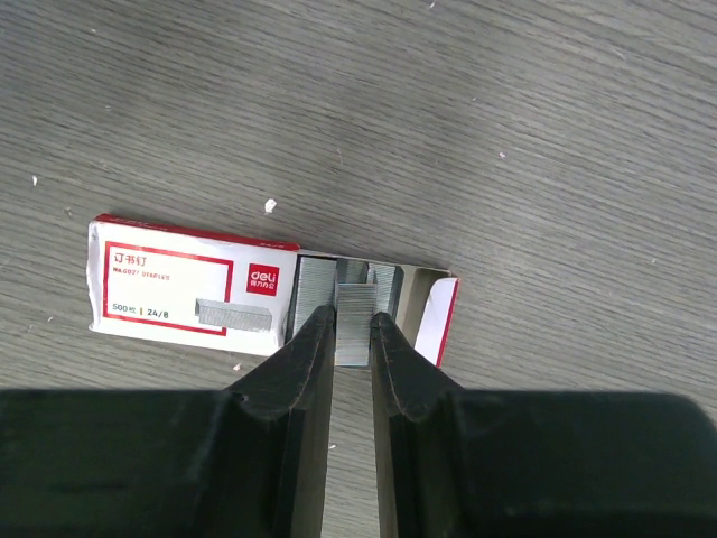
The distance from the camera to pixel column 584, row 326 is 6.5 inches.
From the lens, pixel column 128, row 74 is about 5.6 inches away.
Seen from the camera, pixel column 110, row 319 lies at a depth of 5.8 inches.
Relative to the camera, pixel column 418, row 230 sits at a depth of 6.1 inches.
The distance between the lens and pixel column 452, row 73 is 5.7 inches.
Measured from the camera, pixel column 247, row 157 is 5.9 inches away.
